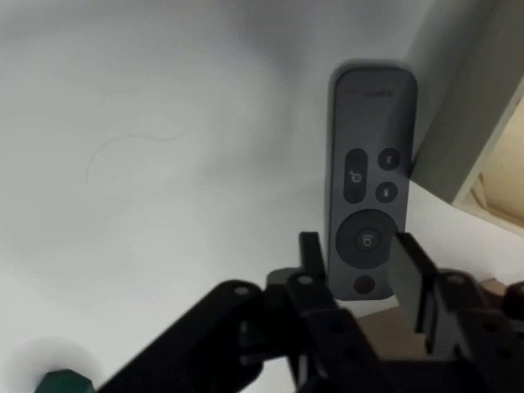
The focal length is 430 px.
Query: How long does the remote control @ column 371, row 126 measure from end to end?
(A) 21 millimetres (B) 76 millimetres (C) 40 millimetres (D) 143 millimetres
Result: D
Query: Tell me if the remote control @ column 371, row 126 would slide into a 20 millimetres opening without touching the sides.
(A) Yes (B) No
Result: B
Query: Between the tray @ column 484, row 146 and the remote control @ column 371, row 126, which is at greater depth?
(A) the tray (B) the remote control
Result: B
